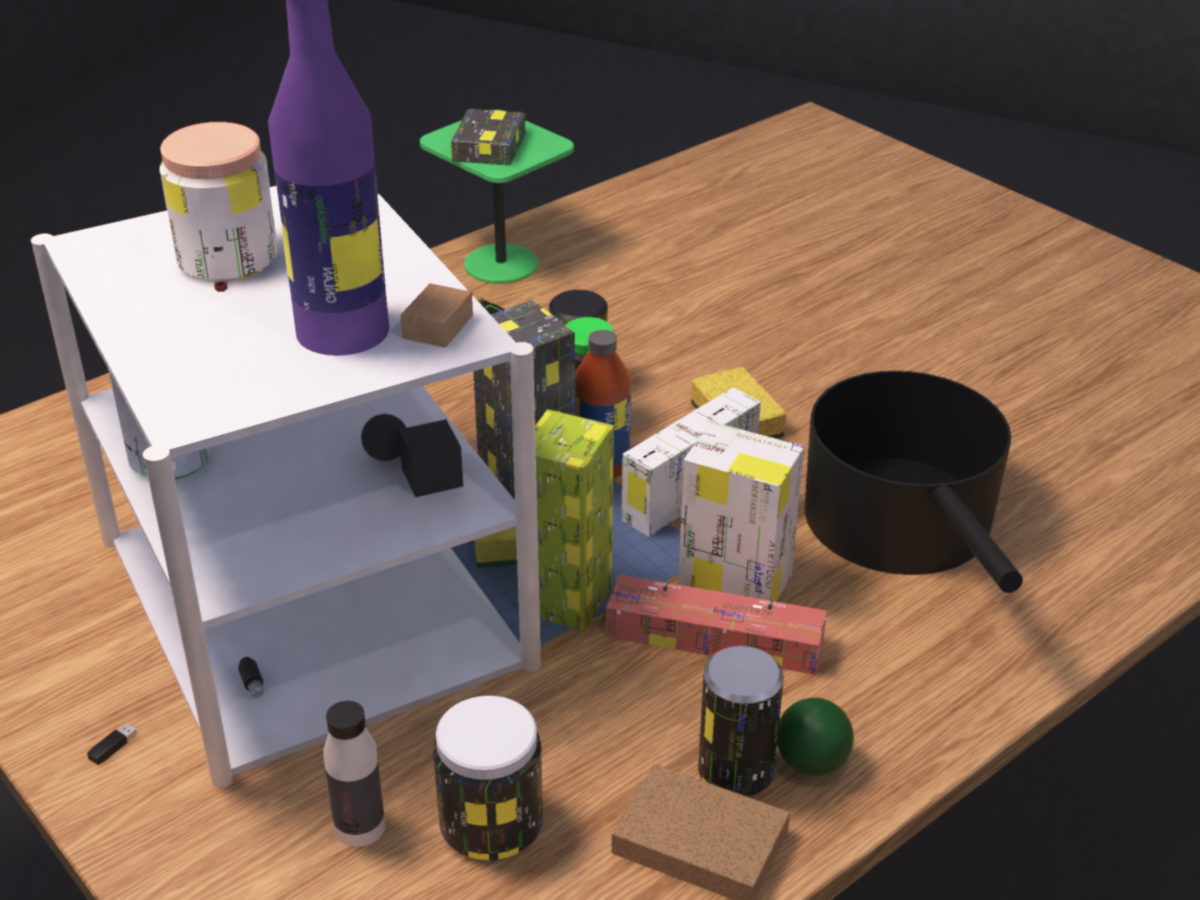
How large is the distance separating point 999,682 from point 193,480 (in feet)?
2.484

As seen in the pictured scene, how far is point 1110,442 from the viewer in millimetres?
1772

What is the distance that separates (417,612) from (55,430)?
534mm

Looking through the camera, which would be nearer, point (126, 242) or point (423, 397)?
point (126, 242)

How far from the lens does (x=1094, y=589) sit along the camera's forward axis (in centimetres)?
157.3

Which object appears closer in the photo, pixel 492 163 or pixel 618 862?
pixel 618 862

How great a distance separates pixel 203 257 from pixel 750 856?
0.671 meters

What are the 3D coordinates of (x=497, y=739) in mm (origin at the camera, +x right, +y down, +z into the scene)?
(-81, 229, 1258)

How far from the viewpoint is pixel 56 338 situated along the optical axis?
147.0 cm

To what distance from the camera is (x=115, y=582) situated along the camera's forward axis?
5.169 feet

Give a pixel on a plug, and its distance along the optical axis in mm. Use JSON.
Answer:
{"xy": [251, 676], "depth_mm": 1434}

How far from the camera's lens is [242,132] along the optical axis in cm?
133.8

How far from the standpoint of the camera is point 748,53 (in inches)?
171.41

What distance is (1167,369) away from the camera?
6.203 feet

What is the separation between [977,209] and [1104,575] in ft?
2.546

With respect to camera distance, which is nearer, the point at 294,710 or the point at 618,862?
the point at 618,862

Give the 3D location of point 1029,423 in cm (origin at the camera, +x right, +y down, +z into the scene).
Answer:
(48.7, -3.0, 180.0)

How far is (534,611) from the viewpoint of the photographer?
56.48 inches
